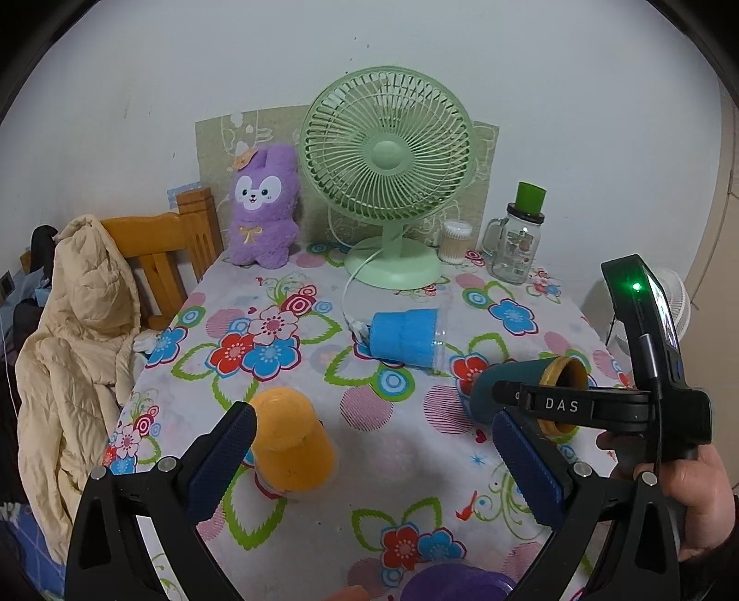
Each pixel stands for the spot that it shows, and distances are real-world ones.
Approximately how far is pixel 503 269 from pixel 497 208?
0.544ft

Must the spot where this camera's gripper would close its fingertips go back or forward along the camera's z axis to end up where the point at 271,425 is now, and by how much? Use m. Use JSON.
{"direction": "forward", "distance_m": 0.047}

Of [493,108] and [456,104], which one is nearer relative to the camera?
[456,104]

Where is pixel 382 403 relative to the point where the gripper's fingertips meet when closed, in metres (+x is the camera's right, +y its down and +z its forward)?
(0.010, 0.050, 0.160)

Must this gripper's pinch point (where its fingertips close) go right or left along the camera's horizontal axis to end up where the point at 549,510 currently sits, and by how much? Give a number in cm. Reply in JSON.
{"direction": "right", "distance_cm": 5.2}

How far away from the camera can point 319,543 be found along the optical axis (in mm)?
176

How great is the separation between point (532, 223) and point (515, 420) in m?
0.453

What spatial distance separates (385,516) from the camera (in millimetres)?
200

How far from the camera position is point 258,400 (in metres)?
0.191

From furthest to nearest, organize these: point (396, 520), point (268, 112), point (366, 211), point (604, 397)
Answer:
point (268, 112)
point (366, 211)
point (396, 520)
point (604, 397)

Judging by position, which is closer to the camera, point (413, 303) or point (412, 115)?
point (412, 115)

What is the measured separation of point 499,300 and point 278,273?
388mm

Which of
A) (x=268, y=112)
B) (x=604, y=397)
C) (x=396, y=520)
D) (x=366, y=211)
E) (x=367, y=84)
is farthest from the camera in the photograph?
(x=268, y=112)

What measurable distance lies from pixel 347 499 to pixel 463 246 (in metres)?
0.475

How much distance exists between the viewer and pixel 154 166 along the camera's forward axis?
41.2 centimetres

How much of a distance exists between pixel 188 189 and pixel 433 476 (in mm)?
663

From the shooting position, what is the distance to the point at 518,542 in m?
0.170

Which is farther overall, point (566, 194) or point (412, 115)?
point (566, 194)

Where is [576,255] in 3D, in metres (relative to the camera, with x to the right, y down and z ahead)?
(0.565, -0.186, 0.624)

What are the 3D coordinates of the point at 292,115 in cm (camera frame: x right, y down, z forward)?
(-14.8, -38.4, 40.7)

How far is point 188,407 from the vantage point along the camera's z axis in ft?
0.857

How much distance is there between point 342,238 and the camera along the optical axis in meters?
0.582

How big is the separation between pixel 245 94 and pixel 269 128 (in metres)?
0.094

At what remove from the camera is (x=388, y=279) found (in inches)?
17.92

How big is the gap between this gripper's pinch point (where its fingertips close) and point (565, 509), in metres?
0.097

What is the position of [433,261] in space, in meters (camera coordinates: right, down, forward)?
(0.109, -0.109, 0.492)

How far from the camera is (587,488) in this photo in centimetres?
5.2
